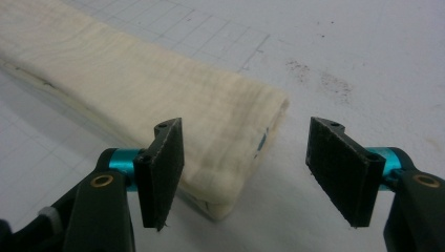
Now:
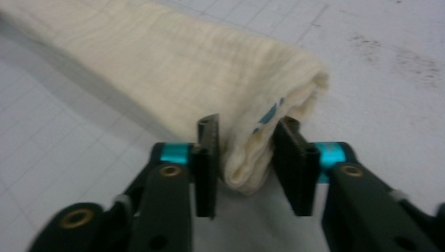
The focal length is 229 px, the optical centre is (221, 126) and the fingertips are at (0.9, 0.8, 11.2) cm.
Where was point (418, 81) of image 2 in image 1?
[336, 98]
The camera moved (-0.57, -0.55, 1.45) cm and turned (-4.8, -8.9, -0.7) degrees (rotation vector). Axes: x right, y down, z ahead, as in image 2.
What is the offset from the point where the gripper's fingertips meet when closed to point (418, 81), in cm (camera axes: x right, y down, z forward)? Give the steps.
Same point in image 1: (336, 98)
Lens distortion: small
With the camera's turn undone = (336, 98) rotated by (4.8, 8.9, 0.7) degrees = (387, 76)
Shift in x = 387 - 418 = -31 px
Pixels from centre = 387 - 221 = 166 px
Depth = (focal length * move right - pixels from centre * move ahead) / shift = (229 * (-0.57) - 166 * 1.45) / (-31) = (-130.53 - 240.7) / (-31) = -371.23 / (-31) = 12.0 cm
Right of the camera = (x - centre x) * depth / focal length = (418 - 221) * 12.0 / 229 = 10.3 cm
Down from the camera = (y - centre y) * depth / focal length = (81 - 126) * 12.0 / 229 = -2.4 cm
From the fingertips = (right, down, depth) - fingertips = (10.3, -2.4, 12.0) - (0.9, 0.8, 11.2) = (9.4, -3.2, 0.8) cm
Between the fingers? no
